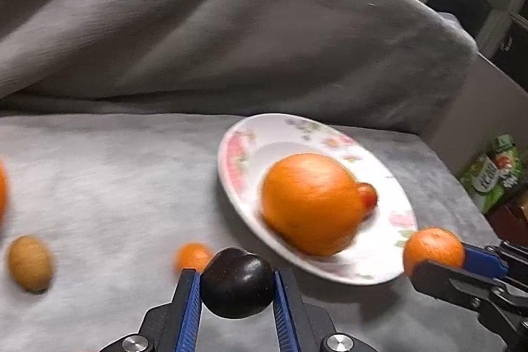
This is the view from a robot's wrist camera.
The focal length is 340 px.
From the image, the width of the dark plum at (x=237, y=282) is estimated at 2.6cm.
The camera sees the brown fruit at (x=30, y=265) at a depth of 15.1cm.
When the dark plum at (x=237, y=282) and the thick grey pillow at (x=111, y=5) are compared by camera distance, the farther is the thick grey pillow.
